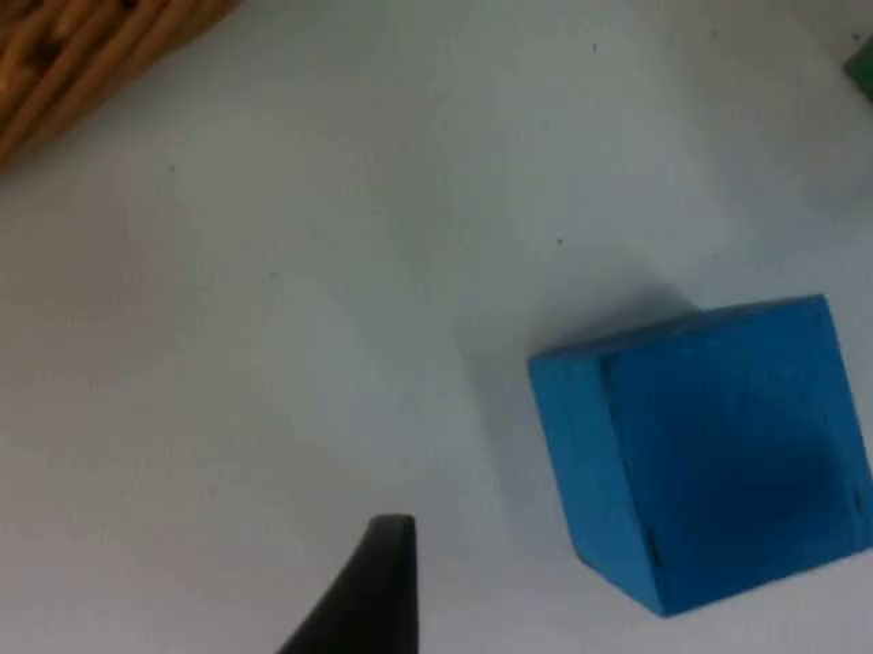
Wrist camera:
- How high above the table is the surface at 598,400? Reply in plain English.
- Its height is 4.2cm.
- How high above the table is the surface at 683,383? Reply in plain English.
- Its height is 4.6cm.
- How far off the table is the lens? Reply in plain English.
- It's 19.7cm up.
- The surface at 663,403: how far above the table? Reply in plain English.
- It's 4.6cm up.
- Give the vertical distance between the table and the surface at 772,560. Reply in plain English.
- Its height is 4.8cm.
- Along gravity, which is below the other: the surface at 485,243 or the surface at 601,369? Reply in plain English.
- It's the surface at 485,243.
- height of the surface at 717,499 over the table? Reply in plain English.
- Its height is 4.7cm.
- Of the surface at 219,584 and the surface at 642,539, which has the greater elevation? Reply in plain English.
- It's the surface at 642,539.
